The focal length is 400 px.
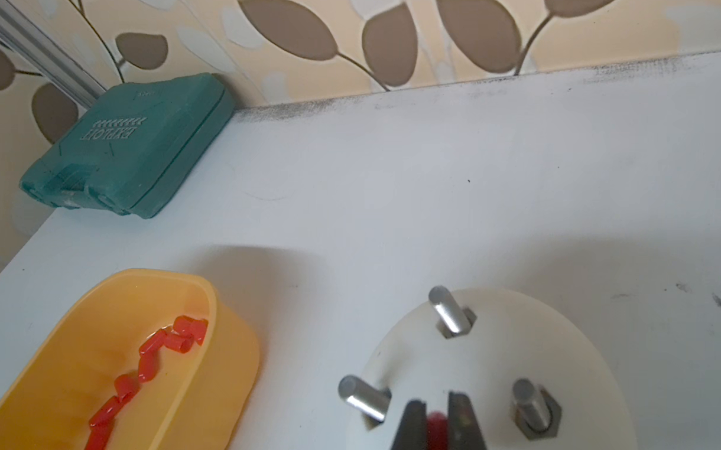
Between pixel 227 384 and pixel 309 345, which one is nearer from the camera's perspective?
pixel 227 384

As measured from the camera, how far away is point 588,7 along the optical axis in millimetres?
317

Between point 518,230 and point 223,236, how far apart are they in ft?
1.005

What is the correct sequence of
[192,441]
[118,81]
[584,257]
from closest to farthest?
[584,257]
[192,441]
[118,81]

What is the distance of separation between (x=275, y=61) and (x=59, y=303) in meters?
0.353

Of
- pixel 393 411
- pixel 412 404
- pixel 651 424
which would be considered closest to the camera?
pixel 412 404

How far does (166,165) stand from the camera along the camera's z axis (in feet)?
1.709

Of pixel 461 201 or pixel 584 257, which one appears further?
pixel 461 201

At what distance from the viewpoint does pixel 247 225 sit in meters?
0.443

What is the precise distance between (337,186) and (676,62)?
329mm

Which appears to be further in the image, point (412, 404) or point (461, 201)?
point (461, 201)

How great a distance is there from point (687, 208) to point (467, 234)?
0.503ft

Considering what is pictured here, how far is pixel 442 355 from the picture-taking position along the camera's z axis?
0.147 metres

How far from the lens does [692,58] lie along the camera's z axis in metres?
0.289

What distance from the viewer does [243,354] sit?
314 millimetres

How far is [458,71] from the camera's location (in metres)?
0.420

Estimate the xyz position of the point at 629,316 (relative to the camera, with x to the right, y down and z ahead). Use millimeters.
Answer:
(163, 52, 220)

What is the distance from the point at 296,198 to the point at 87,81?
1.598ft

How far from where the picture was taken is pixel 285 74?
0.525 m

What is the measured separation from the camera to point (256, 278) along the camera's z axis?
39.0 cm

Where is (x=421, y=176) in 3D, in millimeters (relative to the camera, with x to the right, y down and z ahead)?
(59, -43, 365)

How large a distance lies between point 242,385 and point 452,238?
184 millimetres

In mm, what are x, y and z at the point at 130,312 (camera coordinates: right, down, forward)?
(-193, 68, 390)
